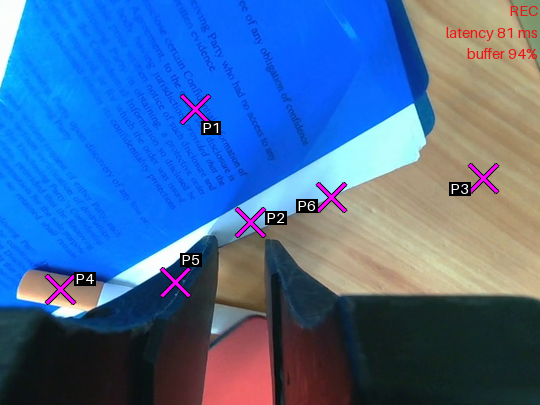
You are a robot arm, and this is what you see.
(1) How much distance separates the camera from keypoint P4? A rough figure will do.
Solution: 15 centimetres
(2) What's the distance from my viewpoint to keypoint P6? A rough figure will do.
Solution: 15 centimetres
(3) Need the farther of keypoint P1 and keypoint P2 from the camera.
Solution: Keypoint P2
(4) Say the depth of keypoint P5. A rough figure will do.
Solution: 9 centimetres
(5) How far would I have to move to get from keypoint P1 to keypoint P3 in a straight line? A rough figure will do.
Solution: 12 centimetres
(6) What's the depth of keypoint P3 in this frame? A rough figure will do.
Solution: 15 centimetres
